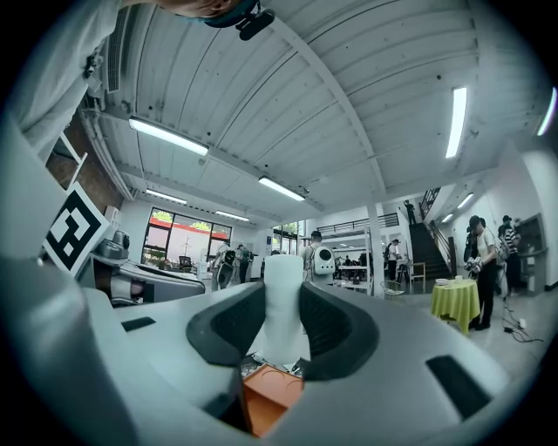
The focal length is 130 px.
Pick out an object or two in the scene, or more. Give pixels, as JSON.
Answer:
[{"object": "orange box", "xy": [272, 394]}]

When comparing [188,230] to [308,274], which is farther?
[188,230]

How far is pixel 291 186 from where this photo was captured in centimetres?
312.6

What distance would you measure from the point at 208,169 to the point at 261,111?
1.797m

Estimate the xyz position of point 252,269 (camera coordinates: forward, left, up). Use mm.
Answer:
(5558, 1356, -2310)

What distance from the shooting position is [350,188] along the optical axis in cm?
301.0

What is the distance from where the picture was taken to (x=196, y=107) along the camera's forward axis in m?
1.245

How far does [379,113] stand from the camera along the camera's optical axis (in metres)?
1.197

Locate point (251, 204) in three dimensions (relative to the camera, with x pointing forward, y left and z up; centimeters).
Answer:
(422.6, 102.6, 45.4)

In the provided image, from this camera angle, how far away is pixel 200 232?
505.4cm

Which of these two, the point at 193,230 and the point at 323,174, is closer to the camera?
the point at 323,174

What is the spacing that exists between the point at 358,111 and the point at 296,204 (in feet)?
9.927

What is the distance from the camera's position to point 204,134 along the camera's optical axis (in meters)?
1.699

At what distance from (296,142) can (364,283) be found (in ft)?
10.283

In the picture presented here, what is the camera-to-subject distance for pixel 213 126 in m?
1.581

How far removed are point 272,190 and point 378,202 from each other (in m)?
2.766

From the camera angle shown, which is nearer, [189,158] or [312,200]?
[189,158]

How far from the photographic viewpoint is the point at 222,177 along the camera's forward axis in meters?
2.825
